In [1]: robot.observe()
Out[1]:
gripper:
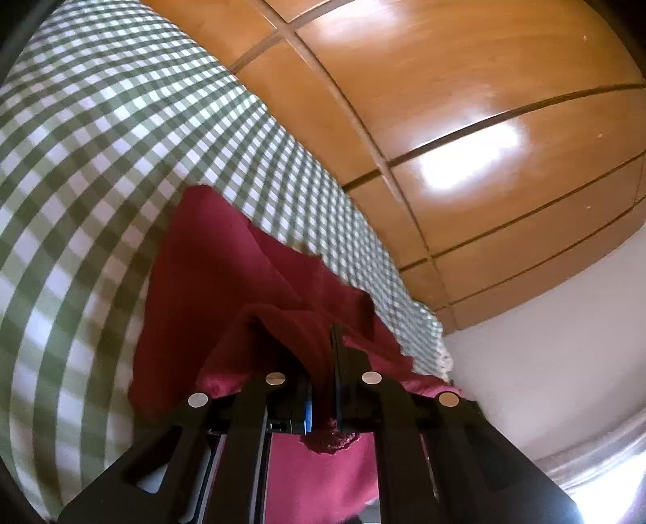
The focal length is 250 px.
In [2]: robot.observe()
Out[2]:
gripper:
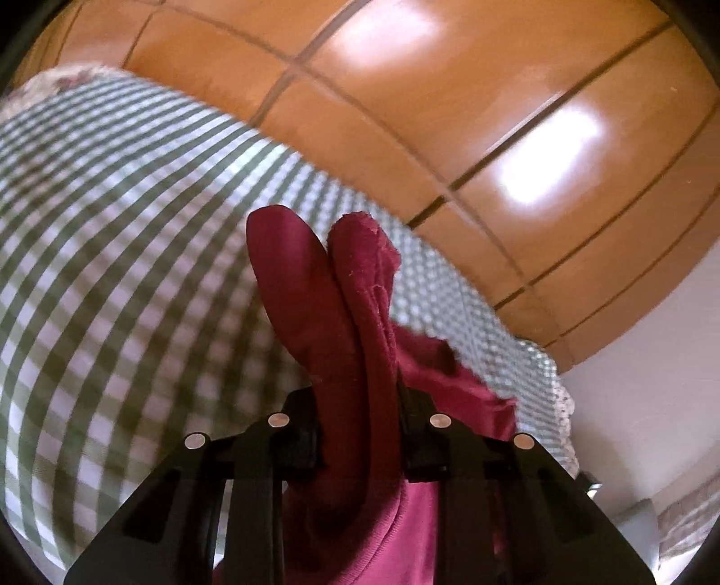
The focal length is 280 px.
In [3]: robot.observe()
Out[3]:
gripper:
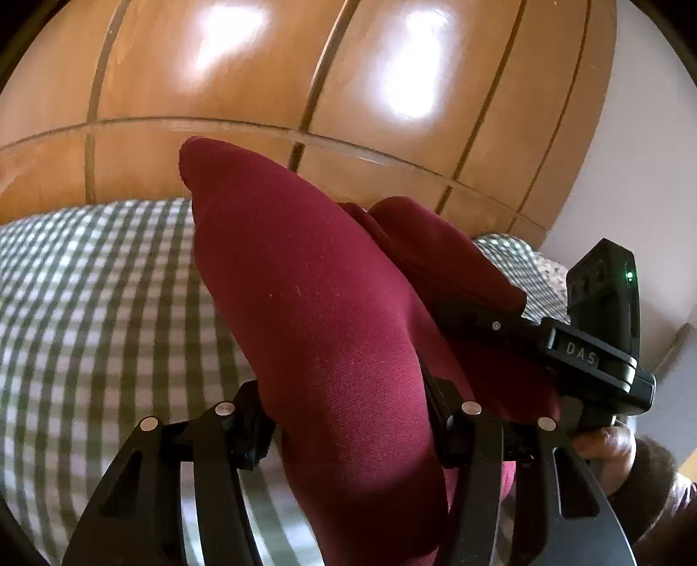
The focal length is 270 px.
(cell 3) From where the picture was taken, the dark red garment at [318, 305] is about 8.5 cm away.
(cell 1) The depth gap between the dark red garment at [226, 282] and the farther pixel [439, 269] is 67.2 cm.
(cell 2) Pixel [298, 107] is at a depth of 38.3 cm.
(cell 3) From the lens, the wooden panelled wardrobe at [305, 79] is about 33.1 cm away.
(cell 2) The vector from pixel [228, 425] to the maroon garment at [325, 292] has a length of 10.4 cm.
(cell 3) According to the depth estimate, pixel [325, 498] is 6.5 cm from the camera.
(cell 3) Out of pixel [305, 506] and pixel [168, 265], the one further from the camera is pixel [168, 265].
